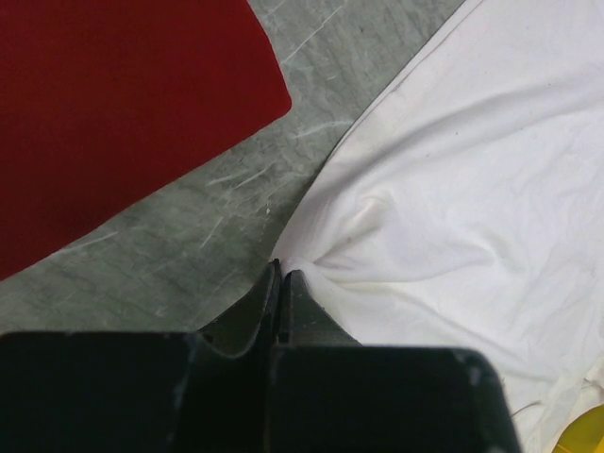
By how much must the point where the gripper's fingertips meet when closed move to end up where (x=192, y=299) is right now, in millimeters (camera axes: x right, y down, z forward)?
(-53, 21, 52)

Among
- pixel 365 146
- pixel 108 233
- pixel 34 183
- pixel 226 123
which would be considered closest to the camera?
pixel 34 183

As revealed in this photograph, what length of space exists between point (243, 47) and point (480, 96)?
0.737ft

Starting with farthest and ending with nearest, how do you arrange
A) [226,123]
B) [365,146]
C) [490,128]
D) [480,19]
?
[490,128] > [480,19] > [365,146] > [226,123]

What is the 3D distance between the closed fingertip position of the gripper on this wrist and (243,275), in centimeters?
7.2

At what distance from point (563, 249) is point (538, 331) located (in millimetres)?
104

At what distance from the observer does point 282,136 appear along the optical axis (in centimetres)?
20.7

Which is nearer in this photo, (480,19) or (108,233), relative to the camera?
(108,233)

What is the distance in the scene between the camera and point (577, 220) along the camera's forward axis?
429mm

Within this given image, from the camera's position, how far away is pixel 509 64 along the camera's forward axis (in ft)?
0.980

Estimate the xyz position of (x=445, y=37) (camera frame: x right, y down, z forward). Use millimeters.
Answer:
(102, -134, 256)

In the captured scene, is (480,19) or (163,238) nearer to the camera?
(163,238)

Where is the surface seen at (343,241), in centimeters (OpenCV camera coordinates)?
(2.8, 0.8, 24.3)

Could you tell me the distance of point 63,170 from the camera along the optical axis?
0.373 feet

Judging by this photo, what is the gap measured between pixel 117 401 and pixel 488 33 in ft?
1.103

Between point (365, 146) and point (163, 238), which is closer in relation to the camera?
point (163, 238)

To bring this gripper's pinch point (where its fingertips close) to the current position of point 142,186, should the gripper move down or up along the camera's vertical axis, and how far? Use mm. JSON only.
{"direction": "up", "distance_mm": 33}

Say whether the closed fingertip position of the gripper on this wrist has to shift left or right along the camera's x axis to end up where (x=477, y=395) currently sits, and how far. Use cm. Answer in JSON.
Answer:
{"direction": "right", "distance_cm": 2.1}

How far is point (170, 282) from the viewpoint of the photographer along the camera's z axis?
193mm

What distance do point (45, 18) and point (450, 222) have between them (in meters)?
0.281

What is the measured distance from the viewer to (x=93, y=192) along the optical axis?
120 mm

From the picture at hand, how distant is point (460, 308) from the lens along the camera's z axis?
339mm

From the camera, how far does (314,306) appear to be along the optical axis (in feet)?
0.327

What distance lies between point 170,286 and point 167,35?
12.1 cm

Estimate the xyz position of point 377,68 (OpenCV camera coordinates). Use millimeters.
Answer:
(49, -101, 231)

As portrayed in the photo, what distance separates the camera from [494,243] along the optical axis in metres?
0.344

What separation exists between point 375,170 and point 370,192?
15 millimetres
